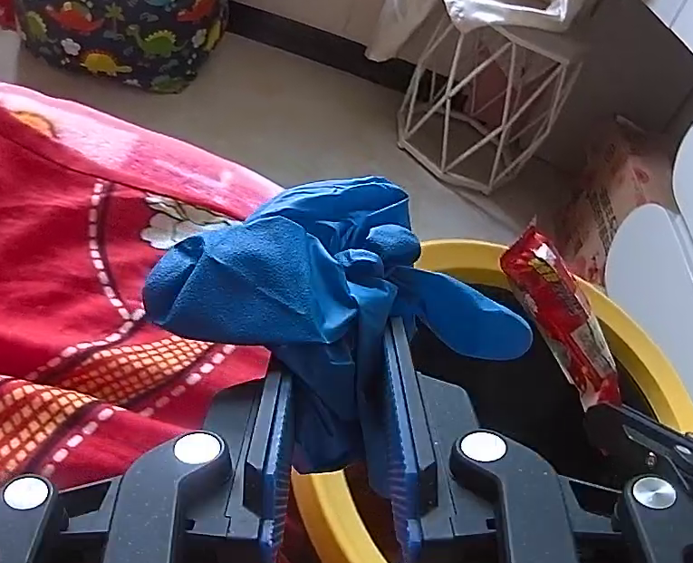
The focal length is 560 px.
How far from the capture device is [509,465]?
0.08 m

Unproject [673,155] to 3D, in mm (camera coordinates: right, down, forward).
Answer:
(771, -272, 1126)

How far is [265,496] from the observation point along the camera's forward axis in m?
0.08

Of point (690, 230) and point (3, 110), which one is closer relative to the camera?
point (3, 110)

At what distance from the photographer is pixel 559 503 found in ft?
0.23

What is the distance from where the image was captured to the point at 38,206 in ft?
0.86

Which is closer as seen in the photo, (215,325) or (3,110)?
(215,325)

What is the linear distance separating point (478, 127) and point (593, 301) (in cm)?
114.4

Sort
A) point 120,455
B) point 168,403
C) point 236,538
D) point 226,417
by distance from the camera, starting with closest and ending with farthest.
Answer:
point 236,538 → point 226,417 → point 120,455 → point 168,403

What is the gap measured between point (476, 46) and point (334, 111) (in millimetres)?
389

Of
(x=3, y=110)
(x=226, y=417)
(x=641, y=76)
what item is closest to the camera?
(x=226, y=417)

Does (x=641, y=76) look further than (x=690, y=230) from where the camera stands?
Yes

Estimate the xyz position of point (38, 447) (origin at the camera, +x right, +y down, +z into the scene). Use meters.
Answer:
(-0.123, 0.071, 0.194)

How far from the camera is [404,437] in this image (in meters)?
0.09

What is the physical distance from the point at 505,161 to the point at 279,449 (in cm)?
134.7

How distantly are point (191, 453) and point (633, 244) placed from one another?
2.896 feet

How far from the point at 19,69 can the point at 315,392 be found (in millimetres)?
1316

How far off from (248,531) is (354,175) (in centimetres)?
118.2

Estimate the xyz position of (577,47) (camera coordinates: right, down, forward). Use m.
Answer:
(0.499, -0.484, 1.042)

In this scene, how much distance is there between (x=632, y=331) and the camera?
35.3 centimetres

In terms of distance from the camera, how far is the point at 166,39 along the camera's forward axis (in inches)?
41.63

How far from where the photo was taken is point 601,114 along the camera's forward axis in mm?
1329

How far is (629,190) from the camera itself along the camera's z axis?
3.367 ft
